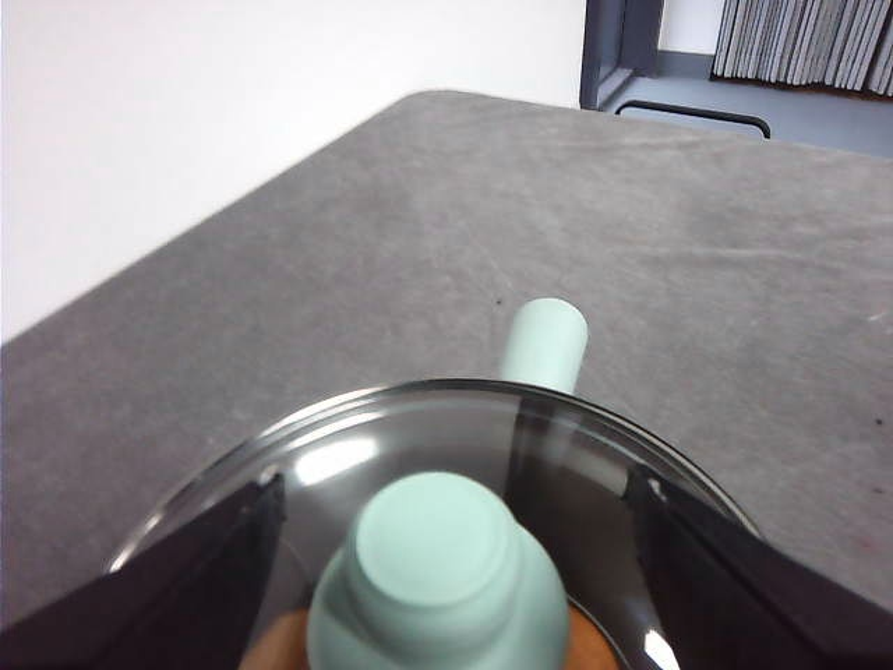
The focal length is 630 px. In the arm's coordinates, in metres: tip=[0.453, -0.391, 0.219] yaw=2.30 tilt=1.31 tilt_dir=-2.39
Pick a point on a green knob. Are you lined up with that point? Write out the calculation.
Green knob: at (438, 581)
Spot straight below the gripper: (462, 488)
Offset right in the image ~ -0.004 m
Offset up in the image ~ -0.021 m
Image right, in the arm's axes = (cos(yaw), sin(yaw)) = (cos(2.30), sin(2.30)) = (-0.666, 0.746)
Image up, in the arm's axes = (-sin(yaw), cos(yaw)) = (-0.746, -0.666)
Move = offset right * image right + offset up * image up = -0.004 * (-0.666, 0.746) + (-0.021) * (-0.746, -0.666) = (0.018, 0.011) m
Goal = tip + move = (0.453, -0.391) + (0.018, 0.011) = (0.471, -0.380) m
Distance to move = sqrt(0.018**2 + 0.011**2) = 0.021 m
Lined up (within 0.02 m)? 0.021 >= 0.02, so no
